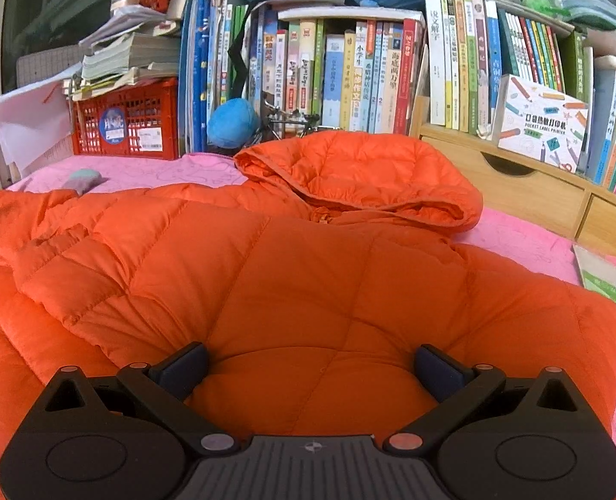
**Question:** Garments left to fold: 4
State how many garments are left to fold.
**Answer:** There are 4 garments left to fold.

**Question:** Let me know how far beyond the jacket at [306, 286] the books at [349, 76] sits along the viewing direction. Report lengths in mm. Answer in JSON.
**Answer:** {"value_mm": 235}

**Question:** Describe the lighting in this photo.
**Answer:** The scene is brightly and fairly evenly lit.

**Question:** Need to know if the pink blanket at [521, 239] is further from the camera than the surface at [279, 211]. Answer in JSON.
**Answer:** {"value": true}

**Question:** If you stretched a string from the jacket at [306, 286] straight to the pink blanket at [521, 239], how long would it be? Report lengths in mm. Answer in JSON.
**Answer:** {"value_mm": 288}

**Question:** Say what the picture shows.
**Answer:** A puffy orange jacket lies spread over a pink surface in front of a black gripper, with rows of books and a red basket behind it.

